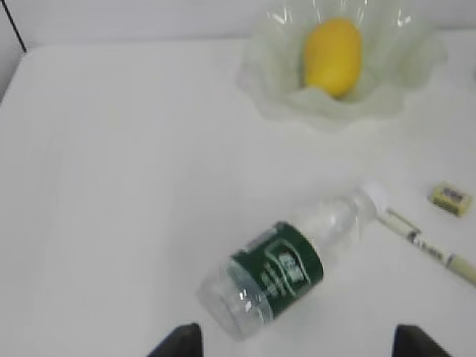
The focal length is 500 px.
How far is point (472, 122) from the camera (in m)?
0.549
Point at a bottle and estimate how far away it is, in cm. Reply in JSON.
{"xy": [280, 265], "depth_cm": 36.8}
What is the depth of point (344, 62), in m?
0.530
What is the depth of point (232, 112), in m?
0.562
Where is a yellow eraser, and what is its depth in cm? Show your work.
Position in the image: (448, 198)
Edges: (433, 189), (468, 208)
Size in the image = sqrt((468 - 433)^2 + (208 - 189)^2) = 40 px
True size: about 3.6 cm
Distance from the camera = focal length * true size / size in the image = 500 * 3.6 / 40 = 45.0 cm
